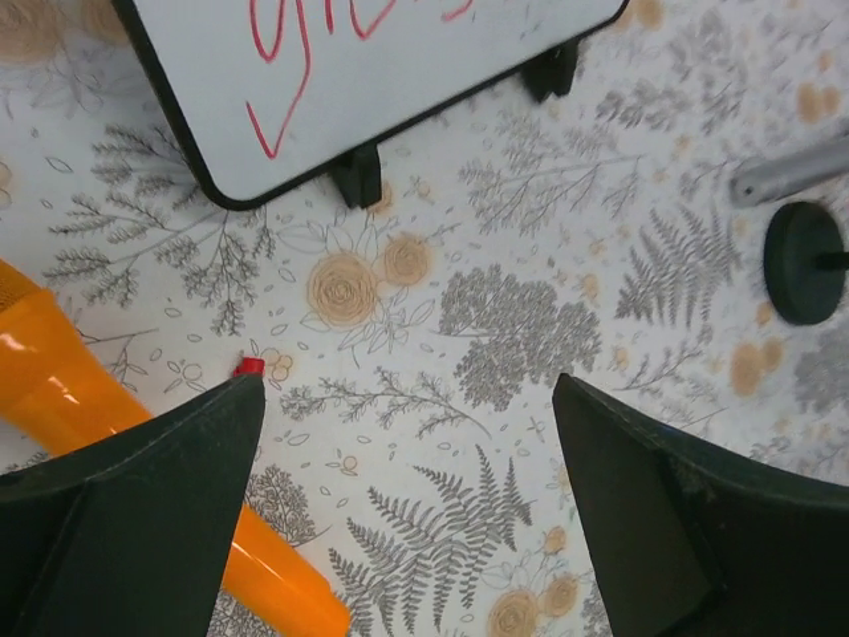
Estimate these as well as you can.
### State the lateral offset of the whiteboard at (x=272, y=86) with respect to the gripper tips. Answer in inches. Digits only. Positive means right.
-2

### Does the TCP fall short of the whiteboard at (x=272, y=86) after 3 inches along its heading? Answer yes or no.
Yes

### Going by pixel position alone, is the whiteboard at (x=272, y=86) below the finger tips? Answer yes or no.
No

